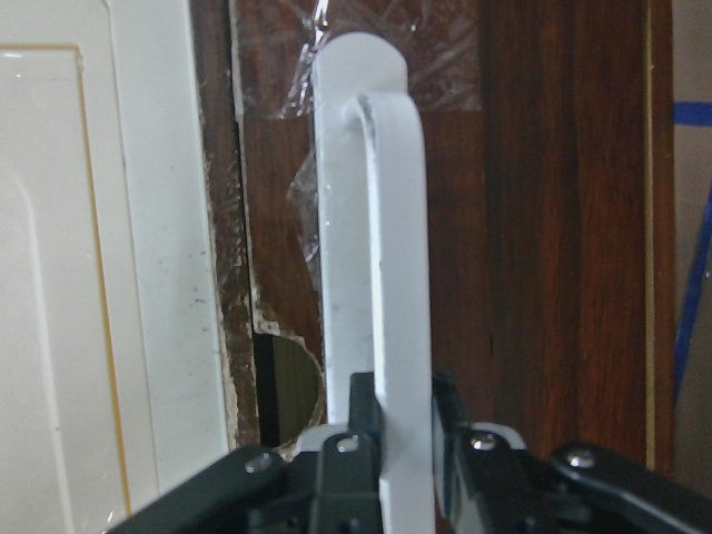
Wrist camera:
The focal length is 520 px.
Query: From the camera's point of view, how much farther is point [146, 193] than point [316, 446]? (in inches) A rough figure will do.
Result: 3 inches
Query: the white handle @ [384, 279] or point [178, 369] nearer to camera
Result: the white handle @ [384, 279]
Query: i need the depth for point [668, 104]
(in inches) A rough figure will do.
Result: 9 inches
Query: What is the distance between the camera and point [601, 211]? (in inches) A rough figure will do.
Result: 9 inches
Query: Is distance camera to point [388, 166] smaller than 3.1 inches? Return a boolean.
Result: false
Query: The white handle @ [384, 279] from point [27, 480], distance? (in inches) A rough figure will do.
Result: 7 inches
